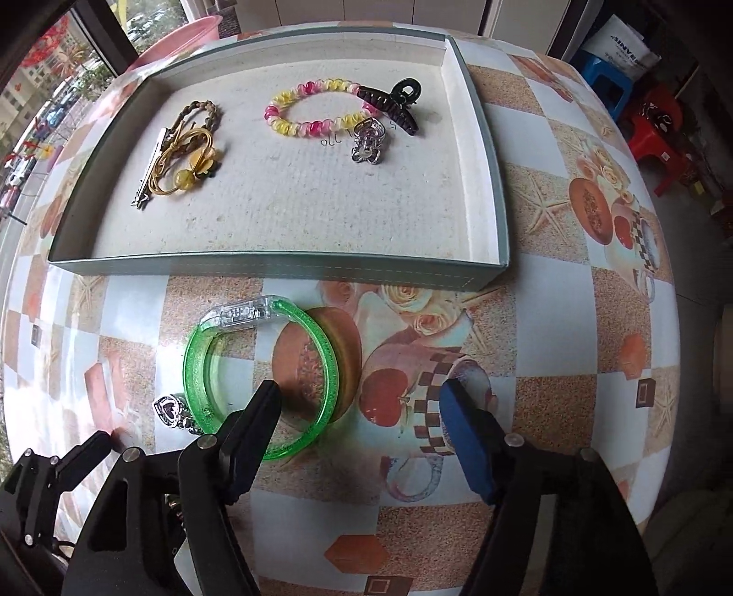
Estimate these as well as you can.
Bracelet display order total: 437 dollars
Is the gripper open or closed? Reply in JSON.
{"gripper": "open"}

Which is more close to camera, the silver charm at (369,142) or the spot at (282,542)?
the spot at (282,542)

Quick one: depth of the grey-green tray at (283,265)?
0.109 metres from the camera.

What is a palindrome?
A palindrome is a word or phrase that reads the same forwards and backwards.

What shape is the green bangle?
The green bangle is round, like a ring.

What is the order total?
437 dollars

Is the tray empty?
No, there are some accessories in the tray.

